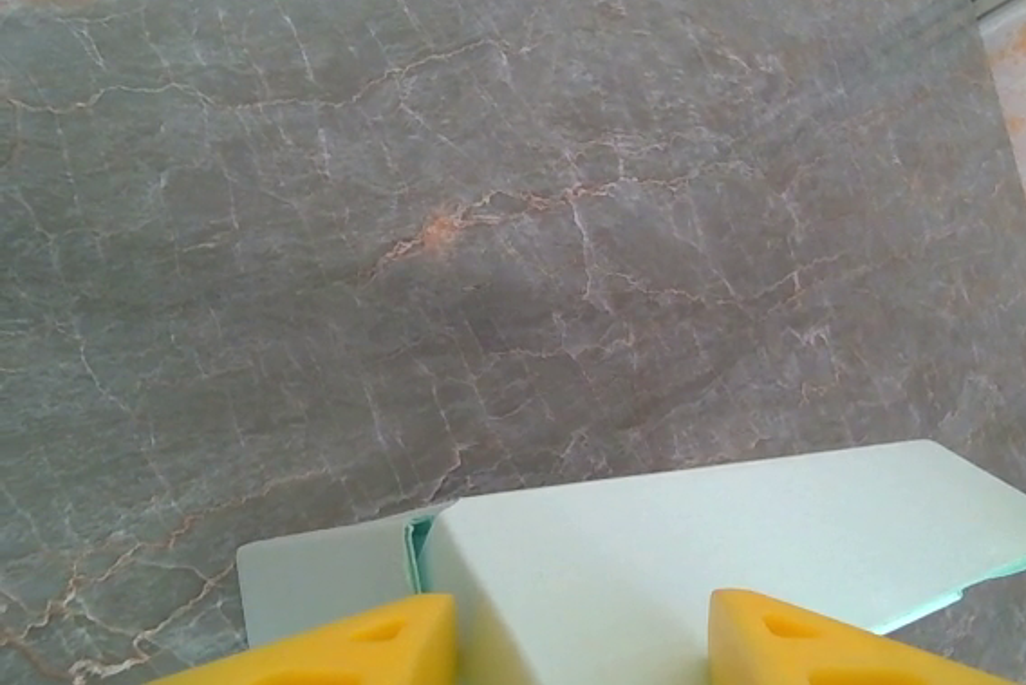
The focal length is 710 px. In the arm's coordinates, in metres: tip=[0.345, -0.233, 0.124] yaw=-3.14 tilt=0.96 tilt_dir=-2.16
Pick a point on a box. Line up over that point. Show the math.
Box: pixel (723, 544)
Where the gripper would land: (578, 628)
Offset right in the picture ≈ 0.033 m
Offset up in the picture ≈ 0.011 m
Picture right, in the arm's axes = (cos(yaw), sin(yaw)) = (cos(-3.14), sin(-3.14)) = (-1.000, -0.002)
Picture up, in the arm's axes = (-sin(yaw), cos(yaw)) = (0.002, -1.000)
Move = offset right × picture right + offset up × picture up = 0.033 × (-1.000, -0.002) + 0.011 × (0.002, -1.000) = (-0.033, -0.011) m
Target = tip + move = (0.345, -0.233) + (-0.033, -0.011) = (0.312, -0.244) m
Length of the move = √((-0.033)² + (-0.011)²) = 0.035 m
Lined up already (within 0.02 m)? 0.035 ≥ 0.02, so no
